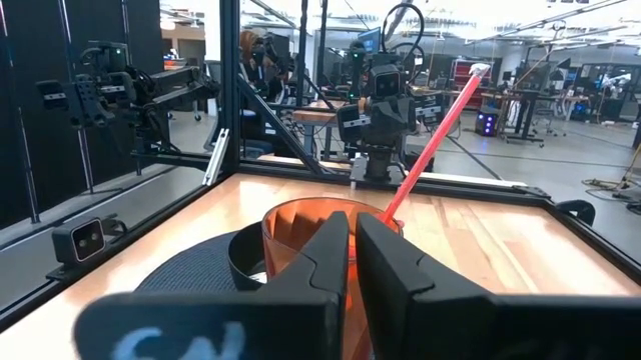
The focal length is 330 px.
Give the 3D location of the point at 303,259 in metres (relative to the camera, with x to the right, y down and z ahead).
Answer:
(-0.003, 0.018, 0.071)

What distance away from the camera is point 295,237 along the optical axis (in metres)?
0.19

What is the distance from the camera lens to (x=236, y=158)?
754mm

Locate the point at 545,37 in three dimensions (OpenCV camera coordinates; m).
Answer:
(2.527, -1.560, 3.582)

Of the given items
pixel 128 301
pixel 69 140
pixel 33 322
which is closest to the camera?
pixel 128 301

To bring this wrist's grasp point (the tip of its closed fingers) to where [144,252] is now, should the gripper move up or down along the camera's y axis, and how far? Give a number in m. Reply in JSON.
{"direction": "down", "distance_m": 0.085}

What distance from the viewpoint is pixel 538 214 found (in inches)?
23.88

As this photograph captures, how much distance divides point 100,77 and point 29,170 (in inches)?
60.74

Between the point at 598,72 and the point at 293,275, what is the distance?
484.8 centimetres

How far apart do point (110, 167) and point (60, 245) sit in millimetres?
2133

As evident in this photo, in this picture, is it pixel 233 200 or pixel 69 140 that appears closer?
pixel 233 200

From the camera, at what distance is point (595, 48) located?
3513 mm

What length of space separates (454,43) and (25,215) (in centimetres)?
417.5

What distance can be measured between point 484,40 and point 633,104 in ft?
5.83

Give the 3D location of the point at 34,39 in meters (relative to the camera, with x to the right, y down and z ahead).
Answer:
(-1.487, -0.715, 1.668)

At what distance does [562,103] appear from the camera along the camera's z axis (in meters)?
3.74

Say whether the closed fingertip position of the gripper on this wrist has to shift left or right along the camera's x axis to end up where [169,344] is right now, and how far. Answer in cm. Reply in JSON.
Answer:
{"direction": "left", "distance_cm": 2.7}

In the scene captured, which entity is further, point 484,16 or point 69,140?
point 484,16

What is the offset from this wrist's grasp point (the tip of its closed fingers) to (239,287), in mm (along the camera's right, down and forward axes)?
(-88, 89, 204)

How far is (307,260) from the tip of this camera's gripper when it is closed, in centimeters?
4.1

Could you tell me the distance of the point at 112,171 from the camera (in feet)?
7.22

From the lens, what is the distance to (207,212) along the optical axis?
55.5cm

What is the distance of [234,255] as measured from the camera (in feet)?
1.16

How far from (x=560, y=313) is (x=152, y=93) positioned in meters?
0.90

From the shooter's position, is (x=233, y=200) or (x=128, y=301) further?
(x=233, y=200)

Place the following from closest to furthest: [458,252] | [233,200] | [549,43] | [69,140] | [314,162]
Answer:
[458,252] → [233,200] → [314,162] → [69,140] → [549,43]

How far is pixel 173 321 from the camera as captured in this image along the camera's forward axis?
1.32 inches
